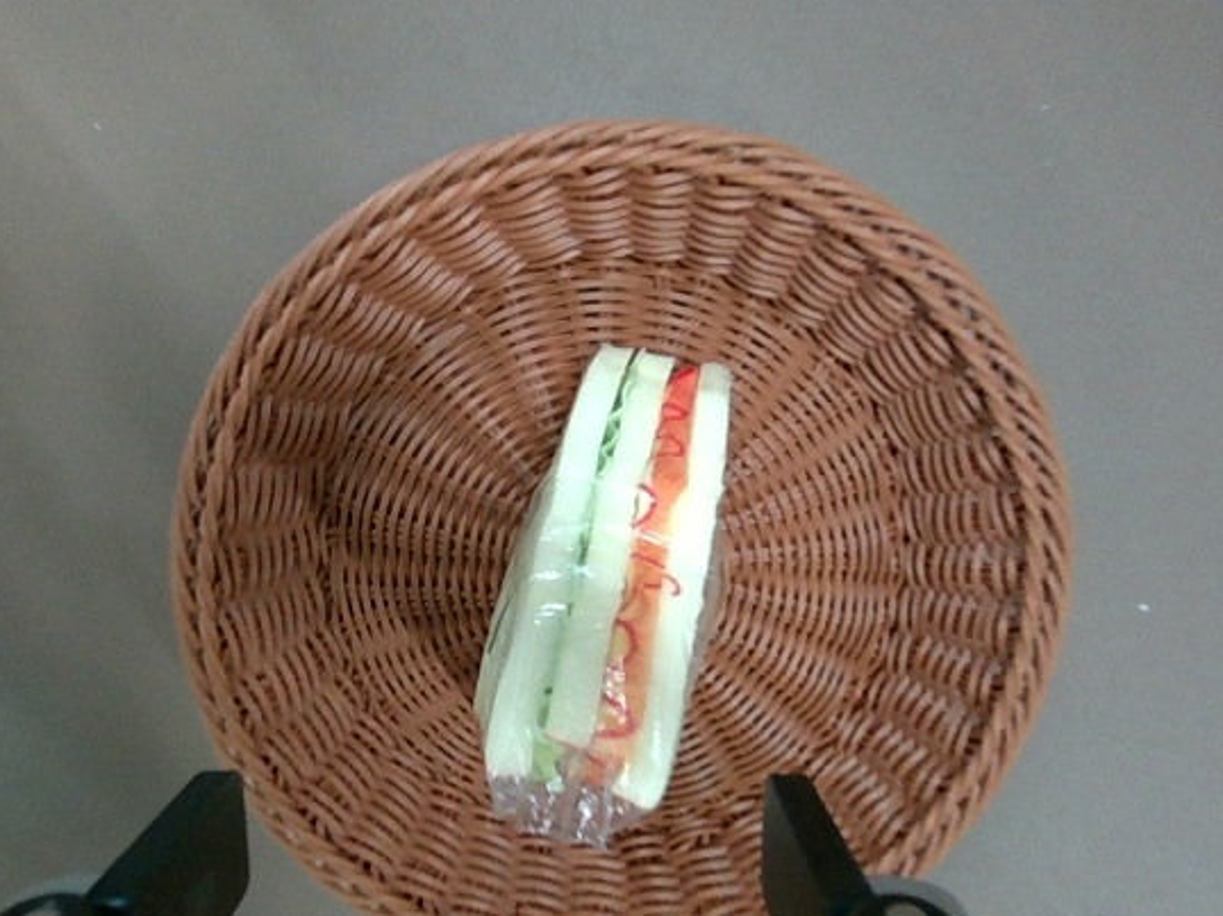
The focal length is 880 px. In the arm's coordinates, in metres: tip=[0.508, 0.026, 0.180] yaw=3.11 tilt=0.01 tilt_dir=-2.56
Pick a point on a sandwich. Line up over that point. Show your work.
Sandwich: at (603, 596)
Going straight down, the gripper lands at: (525, 666)
Offset right in the image ≈ 0.022 m
Offset up in the image ≈ 0.014 m
Image right, in the arm's axes = (cos(yaw), sin(yaw)) = (cos(3.11), sin(3.11)) = (-1.000, 0.032)
Image up, in the arm's axes = (-sin(yaw), cos(yaw)) = (-0.032, -1.000)
Move = offset right × image right + offset up × image up = 0.022 × (-1.000, 0.032) + 0.014 × (-0.032, -1.000) = (-0.022, -0.013) m
Goal = tip + move = (0.508, 0.026) + (-0.022, -0.013) = (0.486, 0.013) m
Length of the move = √((-0.022)² + (-0.013)²) = 0.026 m
Lined up before the move (within 0.02 m)? 0.026 ≥ 0.02, so no
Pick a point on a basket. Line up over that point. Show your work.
Basket: at (346, 471)
Going straight down, the gripper lands at: (525, 666)
Offset right in the image ≈ -0.069 m
Offset up in the image ≈ 0.039 m
Image right, in the arm's axes = (cos(yaw), sin(yaw)) = (cos(3.11), sin(3.11)) = (-1.000, 0.032)
Image up, in the arm's axes = (-sin(yaw), cos(yaw)) = (-0.032, -1.000)
Move = offset right × image right + offset up × image up = -0.069 × (-1.000, 0.032) + 0.039 × (-0.032, -1.000) = (0.068, -0.041) m
Goal = tip + move = (0.508, 0.026) + (0.068, -0.041) = (0.576, -0.015) m
Length of the move = √(0.068² + (-0.041)²) = 0.079 m
Lined up before the move (within 0.02 m)? 0.079 ≥ 0.02, so no
